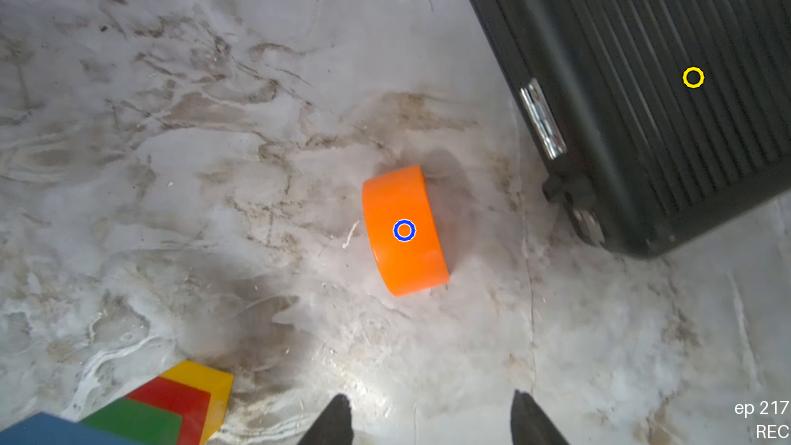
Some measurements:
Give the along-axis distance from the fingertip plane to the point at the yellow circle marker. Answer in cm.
6.4 cm
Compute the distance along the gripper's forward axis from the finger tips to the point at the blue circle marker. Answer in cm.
6.9 cm
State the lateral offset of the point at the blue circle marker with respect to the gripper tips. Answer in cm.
Left 1.5 cm
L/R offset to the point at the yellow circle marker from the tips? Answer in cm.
Right 9.4 cm
